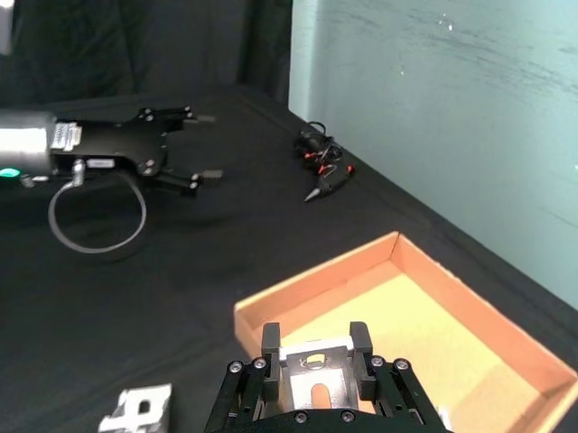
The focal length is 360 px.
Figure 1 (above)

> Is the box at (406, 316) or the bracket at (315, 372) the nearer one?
bracket
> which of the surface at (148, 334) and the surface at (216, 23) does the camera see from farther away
surface at (216, 23)
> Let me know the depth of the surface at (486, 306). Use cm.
32.5
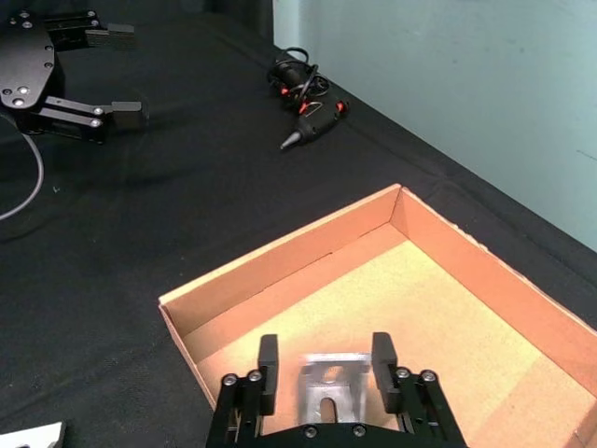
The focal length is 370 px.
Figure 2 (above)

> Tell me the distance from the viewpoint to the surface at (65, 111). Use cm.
23.1
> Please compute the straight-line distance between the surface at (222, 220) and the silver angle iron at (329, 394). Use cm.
16.4
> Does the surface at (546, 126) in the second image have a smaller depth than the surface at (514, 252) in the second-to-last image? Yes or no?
yes
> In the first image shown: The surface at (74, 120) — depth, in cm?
32.5
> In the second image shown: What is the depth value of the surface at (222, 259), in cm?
28.1
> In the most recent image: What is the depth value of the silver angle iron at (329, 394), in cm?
20.8
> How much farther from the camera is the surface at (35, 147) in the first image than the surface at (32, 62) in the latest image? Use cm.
6.4
